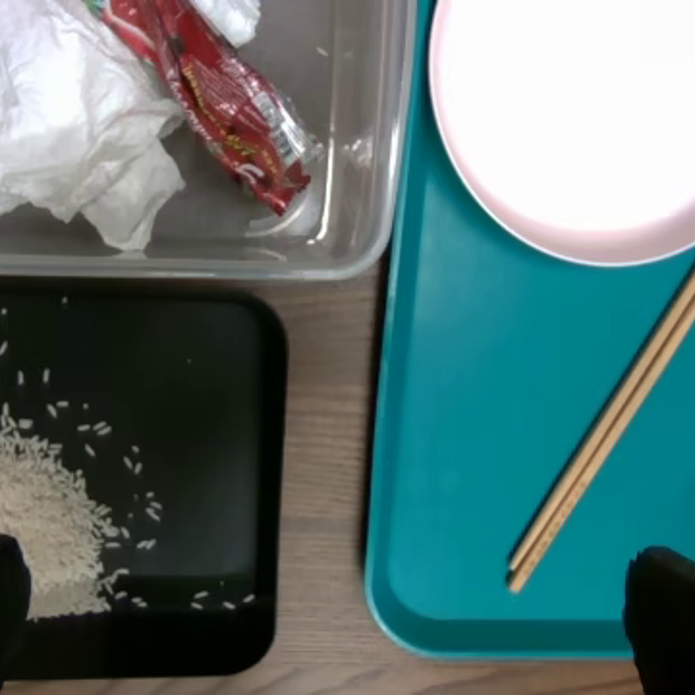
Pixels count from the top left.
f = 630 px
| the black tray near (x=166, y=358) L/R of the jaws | Left. |
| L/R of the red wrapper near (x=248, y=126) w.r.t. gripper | Left. |
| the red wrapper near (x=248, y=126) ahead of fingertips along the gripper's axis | 21.1 centimetres. |
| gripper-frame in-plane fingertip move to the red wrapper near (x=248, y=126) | Left 3.5 centimetres, up 4.0 centimetres. |
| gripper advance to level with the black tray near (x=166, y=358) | 20.7 centimetres. |
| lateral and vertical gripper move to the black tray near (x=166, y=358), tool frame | Left 8.1 centimetres, down 6.8 centimetres. |
